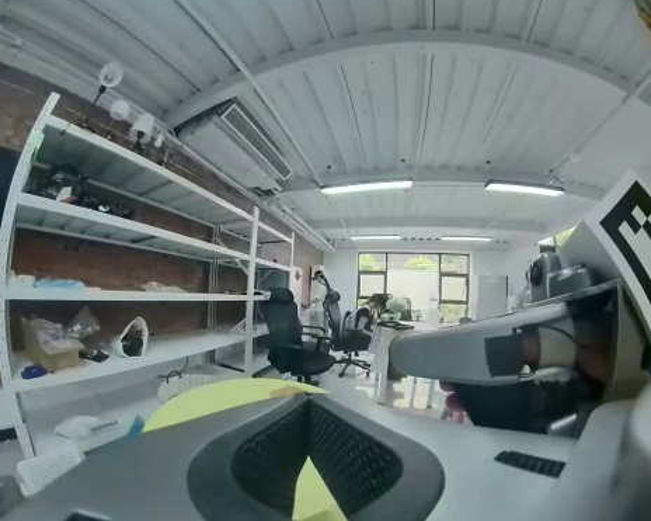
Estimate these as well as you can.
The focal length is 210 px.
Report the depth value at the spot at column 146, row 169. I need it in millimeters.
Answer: Approximately 1109 mm
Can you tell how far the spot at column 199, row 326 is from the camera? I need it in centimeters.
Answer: Approximately 212.7 cm
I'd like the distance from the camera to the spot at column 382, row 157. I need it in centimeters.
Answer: Approximately 280.0 cm
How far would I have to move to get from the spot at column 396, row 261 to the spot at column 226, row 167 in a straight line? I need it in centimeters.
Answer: Approximately 536.5 cm
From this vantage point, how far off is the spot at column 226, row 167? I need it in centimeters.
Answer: Approximately 244.3 cm
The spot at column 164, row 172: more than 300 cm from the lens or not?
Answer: Nope
